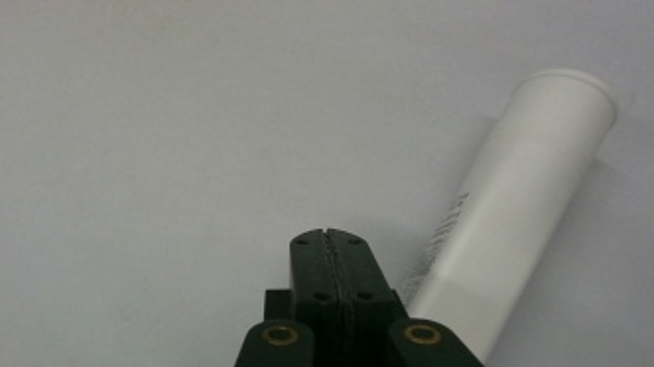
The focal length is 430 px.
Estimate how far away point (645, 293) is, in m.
0.101
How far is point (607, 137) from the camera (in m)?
0.116
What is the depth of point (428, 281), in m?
0.112
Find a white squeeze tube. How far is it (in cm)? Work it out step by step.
Location: (534, 158)
Endpoints: (466, 180), (554, 227)
Size in pixels = sqrt((554 - 466)**2 + (227 - 180)**2) = 100 px
Actual size ~ 2.5 cm
Distance from the camera = focal length * actual size / size in pixels = 430 * 2.5 / 100 = 10.8 cm
